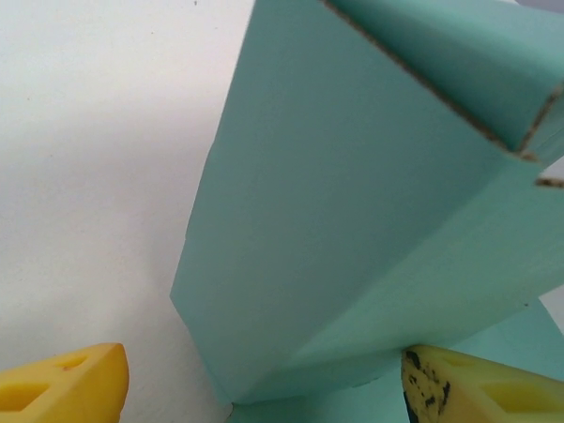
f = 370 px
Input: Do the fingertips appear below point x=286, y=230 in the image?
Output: Yes.
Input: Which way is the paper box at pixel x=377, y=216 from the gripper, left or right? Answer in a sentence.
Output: With respect to the fingers, the paper box at pixel x=377, y=216 is located on the right.
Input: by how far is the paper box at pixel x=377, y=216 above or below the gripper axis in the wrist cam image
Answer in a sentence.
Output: In the gripper's own frame, the paper box at pixel x=377, y=216's up/down displacement from the approach line is 5.1 cm up.
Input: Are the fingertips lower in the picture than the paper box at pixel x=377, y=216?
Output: Yes.
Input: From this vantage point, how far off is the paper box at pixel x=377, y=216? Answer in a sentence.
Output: The paper box at pixel x=377, y=216 is at a depth of 5.0 cm.
